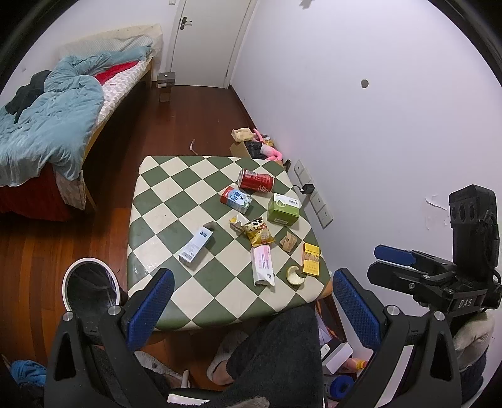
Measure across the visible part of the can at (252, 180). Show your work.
Physical size ~ 11.6 cm
Edge pixels: (238, 177), (273, 185)
Size in pixels = sqrt((273 - 238)**2 + (185 - 177)**2) = 36 px
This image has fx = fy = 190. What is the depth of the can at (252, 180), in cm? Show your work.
Distance from the camera = focal length * physical size / size in pixels = 190 * 11.6 / 36 = 61.2 cm
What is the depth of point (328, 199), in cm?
93.6
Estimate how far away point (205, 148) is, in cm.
139.2
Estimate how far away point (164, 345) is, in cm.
61.0
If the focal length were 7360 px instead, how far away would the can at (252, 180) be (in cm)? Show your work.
Distance from the camera = focal length * physical size / size in pixels = 7360 * 11.6 / 36 = 2371.6 cm
